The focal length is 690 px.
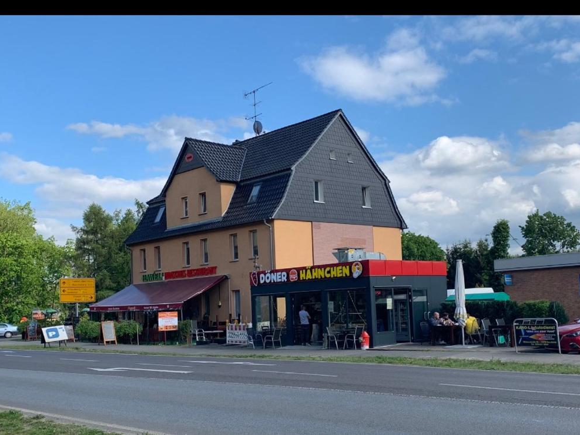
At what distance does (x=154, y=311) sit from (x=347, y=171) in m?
14.4

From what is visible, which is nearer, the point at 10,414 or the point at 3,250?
the point at 10,414

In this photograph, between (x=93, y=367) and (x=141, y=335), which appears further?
(x=141, y=335)

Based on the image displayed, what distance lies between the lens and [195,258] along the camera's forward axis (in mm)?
42377

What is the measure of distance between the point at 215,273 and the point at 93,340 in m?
8.96

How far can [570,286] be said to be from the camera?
3762 cm

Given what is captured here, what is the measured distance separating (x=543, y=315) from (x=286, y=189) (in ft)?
50.3

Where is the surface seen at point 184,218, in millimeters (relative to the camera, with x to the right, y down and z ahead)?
(-6718, 93, 43690)

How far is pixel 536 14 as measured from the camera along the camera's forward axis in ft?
8.81

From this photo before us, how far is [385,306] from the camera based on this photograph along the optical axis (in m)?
29.3

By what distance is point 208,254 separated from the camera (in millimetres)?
41440

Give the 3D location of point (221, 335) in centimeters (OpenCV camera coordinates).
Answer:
(-375, 646, 3753)

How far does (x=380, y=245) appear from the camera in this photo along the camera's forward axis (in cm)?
4287

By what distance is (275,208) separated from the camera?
36.8 m

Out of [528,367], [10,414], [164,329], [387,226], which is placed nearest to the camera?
[10,414]

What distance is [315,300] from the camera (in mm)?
31375

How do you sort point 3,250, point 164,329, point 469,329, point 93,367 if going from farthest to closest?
point 3,250, point 164,329, point 469,329, point 93,367

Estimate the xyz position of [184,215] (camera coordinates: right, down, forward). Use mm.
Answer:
(-6710, -132, 43878)

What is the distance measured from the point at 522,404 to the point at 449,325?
53.1ft

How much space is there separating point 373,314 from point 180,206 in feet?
64.4

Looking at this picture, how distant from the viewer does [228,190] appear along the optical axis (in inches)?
1613

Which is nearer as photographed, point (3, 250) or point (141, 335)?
point (141, 335)

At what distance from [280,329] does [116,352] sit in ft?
24.7
